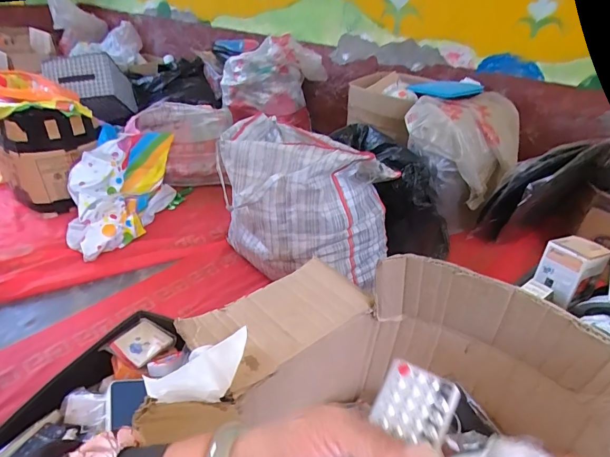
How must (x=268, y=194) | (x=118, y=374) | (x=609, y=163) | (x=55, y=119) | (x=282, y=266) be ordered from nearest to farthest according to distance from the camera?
(x=118, y=374)
(x=268, y=194)
(x=282, y=266)
(x=609, y=163)
(x=55, y=119)

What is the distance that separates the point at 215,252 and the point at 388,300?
34.05 inches

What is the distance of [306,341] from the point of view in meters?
0.587

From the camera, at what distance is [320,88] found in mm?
2050

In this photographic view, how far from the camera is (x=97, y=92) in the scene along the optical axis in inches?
82.72

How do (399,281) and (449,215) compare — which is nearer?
(399,281)

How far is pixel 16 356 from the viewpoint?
97.3cm

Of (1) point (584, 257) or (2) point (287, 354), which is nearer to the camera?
(2) point (287, 354)

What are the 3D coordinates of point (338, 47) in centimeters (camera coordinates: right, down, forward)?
(16.2, -87.3, 189.6)

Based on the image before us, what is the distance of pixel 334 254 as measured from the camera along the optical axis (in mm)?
1024

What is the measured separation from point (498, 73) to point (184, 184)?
1.400 meters

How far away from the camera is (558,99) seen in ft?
4.888

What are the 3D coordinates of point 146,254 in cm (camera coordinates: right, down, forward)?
(-51.7, 8.4, 129.0)

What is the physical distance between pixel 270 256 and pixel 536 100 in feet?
4.024

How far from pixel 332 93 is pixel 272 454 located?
203.5 centimetres

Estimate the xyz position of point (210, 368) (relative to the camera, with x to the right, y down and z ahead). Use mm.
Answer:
(-118, 175, 492)

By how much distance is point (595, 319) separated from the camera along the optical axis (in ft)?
2.326

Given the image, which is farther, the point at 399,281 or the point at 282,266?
the point at 282,266

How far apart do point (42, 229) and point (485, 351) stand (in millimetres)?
1576

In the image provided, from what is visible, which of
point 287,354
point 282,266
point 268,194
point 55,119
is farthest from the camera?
point 55,119

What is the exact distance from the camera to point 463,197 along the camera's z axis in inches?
56.39

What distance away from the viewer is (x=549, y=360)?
1.755 ft

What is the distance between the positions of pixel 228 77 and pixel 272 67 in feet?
1.112
